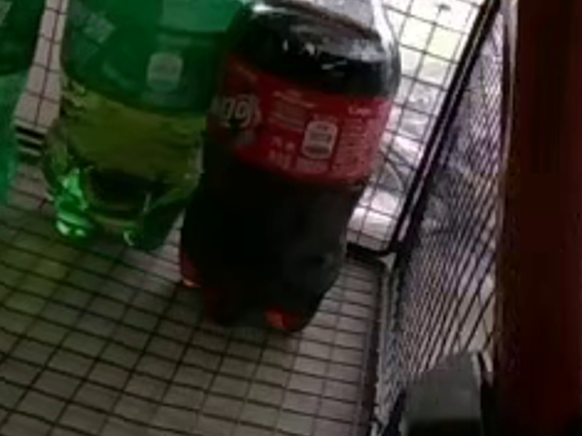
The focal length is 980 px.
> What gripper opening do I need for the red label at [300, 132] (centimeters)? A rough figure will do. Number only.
3
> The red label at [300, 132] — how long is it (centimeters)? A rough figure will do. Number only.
6
